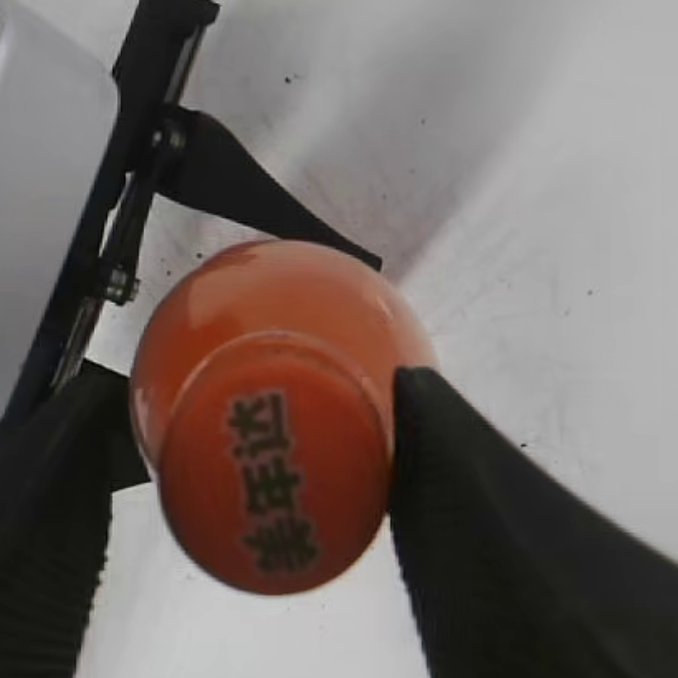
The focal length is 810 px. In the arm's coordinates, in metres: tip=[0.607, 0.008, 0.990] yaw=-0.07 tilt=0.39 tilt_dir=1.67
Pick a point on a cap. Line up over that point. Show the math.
Cap: pixel (273, 465)
Where the gripper would land: (252, 438)
Error right in the picture: about 0.004 m
Error up in the picture: about 0.001 m
Picture right, in the arm's axes = (cos(yaw), sin(yaw)) = (cos(-0.07), sin(-0.07)) = (0.998, -0.070)
Picture up, in the arm's axes = (-sin(yaw), cos(yaw)) = (0.070, 0.998)
Move = error right * picture right + error up * picture up = 0.004 * (0.998, -0.070) + 0.001 * (0.070, 0.998) = (0.004, 0.001) m
Goal = tip + move = (0.607, 0.008) + (0.004, 0.001) = (0.611, 0.009) m
Distance to move = sqrt(0.004^2 + 0.001^2) = 0.004 m
Already lined up (within 0.02 m)? 0.004 < 0.02, so yes
